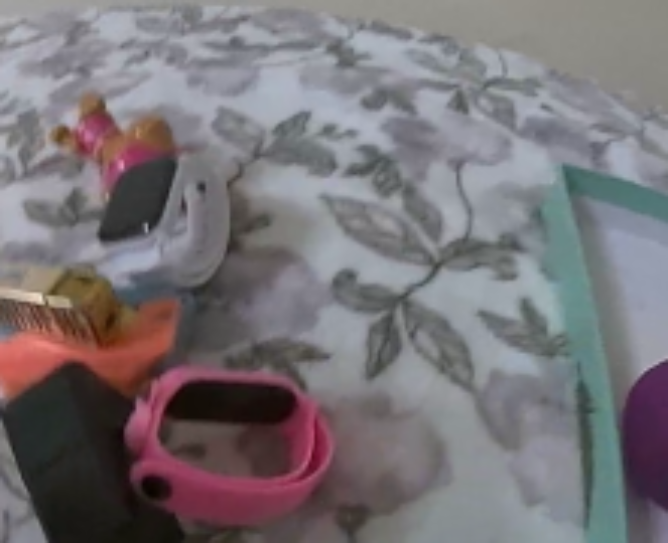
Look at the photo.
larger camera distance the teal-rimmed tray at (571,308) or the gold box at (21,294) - the teal-rimmed tray
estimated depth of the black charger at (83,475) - 5.1 in
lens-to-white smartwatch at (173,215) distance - 7.8 in
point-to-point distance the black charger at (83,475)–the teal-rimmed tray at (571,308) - 7.3 in
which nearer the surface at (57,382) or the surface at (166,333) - the surface at (57,382)
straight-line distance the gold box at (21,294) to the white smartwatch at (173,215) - 2.3 in
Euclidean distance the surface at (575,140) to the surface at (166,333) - 10.4 in
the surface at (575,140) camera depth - 12.9 in
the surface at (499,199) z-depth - 11.0 in
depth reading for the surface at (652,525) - 6.6 in
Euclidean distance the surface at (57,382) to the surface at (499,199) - 8.5 in
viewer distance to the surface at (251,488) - 5.4 in
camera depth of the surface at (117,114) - 12.5 in
